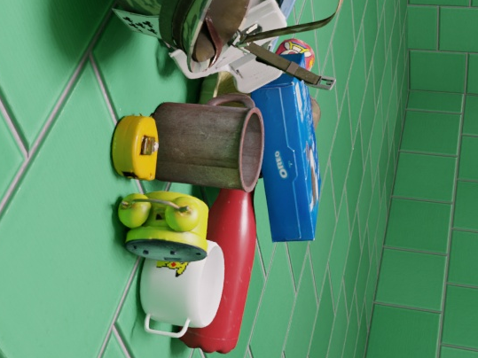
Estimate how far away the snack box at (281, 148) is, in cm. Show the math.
Opposite edges: (280, 76), (301, 241)
Physical size across the view: about 21.7 cm
Apparent size = sqrt((301 - 280)^2 + (241 - 76)^2) = 166 px
Focal length: about 810 px
Distance = focal length * physical size / apparent size = 810 * 21.7 / 166 = 105.9 cm
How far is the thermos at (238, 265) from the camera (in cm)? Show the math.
Opposite edges: (243, 191), (205, 352)
Physical size across the view: about 20.0 cm
Apparent size = sqrt((243 - 205)^2 + (352 - 191)^2) = 165 px
Distance = focal length * physical size / apparent size = 810 * 20.0 / 165 = 98.2 cm
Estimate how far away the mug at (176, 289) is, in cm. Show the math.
Opposite edges: (207, 241), (207, 326)
Physical size across the view: about 9.2 cm
Apparent size = 326 - 241 = 85 px
Distance = focal length * physical size / apparent size = 810 * 9.2 / 85 = 87.7 cm
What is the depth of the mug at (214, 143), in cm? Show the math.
Opposite edges: (157, 143), (263, 143)
Physical size across the view: about 11.5 cm
Apparent size = 263 - 157 = 106 px
Distance = focal length * physical size / apparent size = 810 * 11.5 / 106 = 87.9 cm
